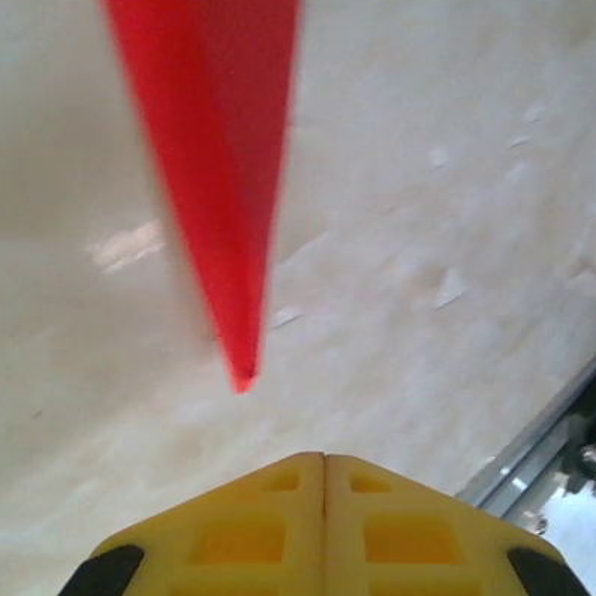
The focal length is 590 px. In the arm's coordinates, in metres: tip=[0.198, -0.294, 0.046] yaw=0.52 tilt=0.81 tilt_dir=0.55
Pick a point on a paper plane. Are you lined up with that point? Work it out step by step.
Paper plane: pixel (210, 101)
Going straight down, the gripper lands at: (200, 395)
Gap right in the image ≈ 0.006 m
Gap up in the image ≈ 0.055 m
Image right, in the arm's axes = (cos(yaw), sin(yaw)) = (cos(0.52), sin(0.52)) = (0.868, 0.497)
Image up, in the arm's axes = (-sin(yaw), cos(yaw)) = (-0.497, 0.868)
Move = gap right * image right + gap up * image up = 0.006 * (0.868, 0.497) + 0.055 * (-0.497, 0.868) = (-0.022, 0.051) m
Target = tip + move = (0.198, -0.294) + (-0.022, 0.051) = (0.176, -0.243) m
Distance to move = sqrt((-0.022)^2 + 0.051^2) = 0.056 m
Lined up (within 0.02 m)? 0.056 >= 0.02, so no
